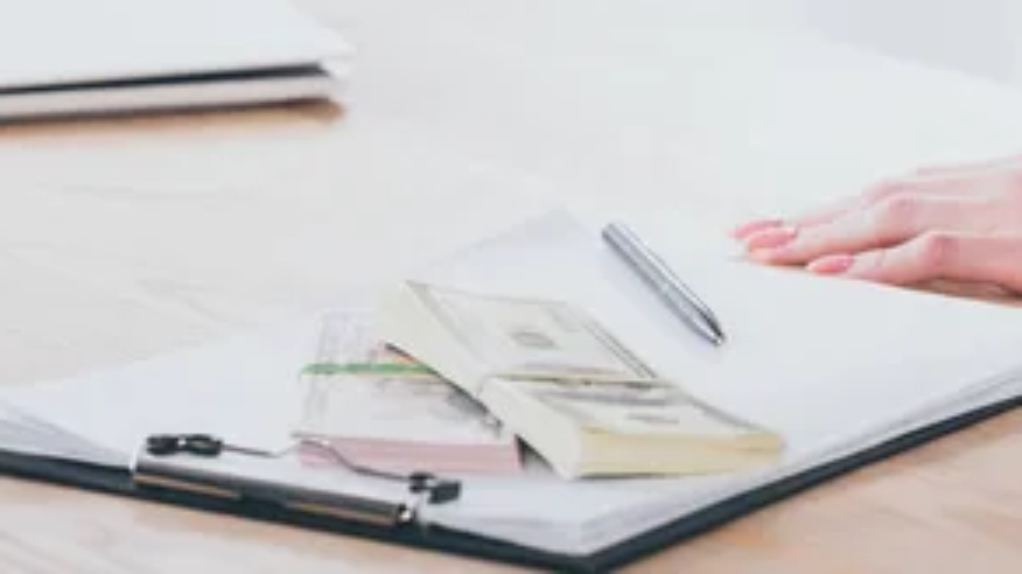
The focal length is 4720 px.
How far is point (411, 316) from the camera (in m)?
1.424
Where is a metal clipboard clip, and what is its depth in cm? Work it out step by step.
Pixel: (285, 495)
Opposite edges: (134, 460), (460, 495)
Apparent span = sqrt((460 - 134)^2 + (495 - 460)^2) = 328 px
Physical span ≈ 9.5 cm
Depth = focal length * physical span / apparent span = 4720 * 9.5 / 328 = 136.7 cm
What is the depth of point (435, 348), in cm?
141.1
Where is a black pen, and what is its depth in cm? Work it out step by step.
Pixel: (663, 281)
Opposite edges: (603, 229), (722, 341)
Apparent span = sqrt((722 - 603)^2 + (341 - 229)^2) = 163 px
Physical span ≈ 5.2 cm
Depth = focal length * physical span / apparent span = 4720 * 5.2 / 163 = 150.6 cm
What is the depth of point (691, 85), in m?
1.798
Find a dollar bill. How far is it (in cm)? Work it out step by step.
Pixel: (572, 386)
Opposite edges: (386, 302), (764, 463)
Apparent span = sqrt((764 - 386)^2 + (463 - 302)^2) = 411 px
Physical span ≈ 12.1 cm
Depth = focal length * physical span / apparent span = 4720 * 12.1 / 411 = 139.0 cm
